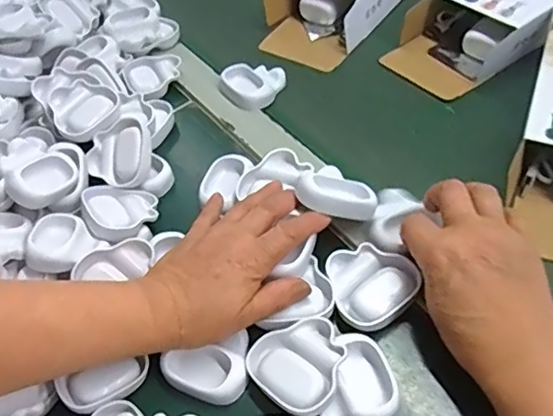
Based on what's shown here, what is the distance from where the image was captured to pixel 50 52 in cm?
57.7

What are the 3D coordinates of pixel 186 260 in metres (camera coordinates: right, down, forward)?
(-0.063, 0.037, 0.392)

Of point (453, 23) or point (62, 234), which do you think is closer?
point (62, 234)

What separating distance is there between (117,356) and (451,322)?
0.21m

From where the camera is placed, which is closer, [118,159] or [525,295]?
[525,295]

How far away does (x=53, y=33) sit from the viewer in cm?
57.2

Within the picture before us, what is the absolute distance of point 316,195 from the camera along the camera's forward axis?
1.393ft

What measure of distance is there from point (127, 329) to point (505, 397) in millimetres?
225

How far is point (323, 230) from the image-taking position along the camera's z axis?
0.43m

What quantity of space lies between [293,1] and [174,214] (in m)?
0.30

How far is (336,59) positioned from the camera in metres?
0.60

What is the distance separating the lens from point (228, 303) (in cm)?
37.5

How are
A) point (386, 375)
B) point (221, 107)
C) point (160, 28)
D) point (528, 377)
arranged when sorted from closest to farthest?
point (528, 377)
point (386, 375)
point (221, 107)
point (160, 28)

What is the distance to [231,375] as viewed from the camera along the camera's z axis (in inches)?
14.72

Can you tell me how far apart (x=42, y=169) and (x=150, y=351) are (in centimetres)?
19.6

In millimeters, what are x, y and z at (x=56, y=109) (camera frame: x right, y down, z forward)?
(-204, -92, 516)

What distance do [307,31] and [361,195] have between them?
269 millimetres

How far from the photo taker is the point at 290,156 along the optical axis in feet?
1.61

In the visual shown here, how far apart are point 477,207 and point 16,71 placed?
442 mm

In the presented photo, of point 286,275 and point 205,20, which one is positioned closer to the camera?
point 286,275

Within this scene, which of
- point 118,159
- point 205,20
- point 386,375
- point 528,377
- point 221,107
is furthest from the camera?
point 205,20

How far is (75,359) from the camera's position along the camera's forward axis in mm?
339

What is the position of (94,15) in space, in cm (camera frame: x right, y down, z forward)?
(-20.6, -21.7, 63.6)
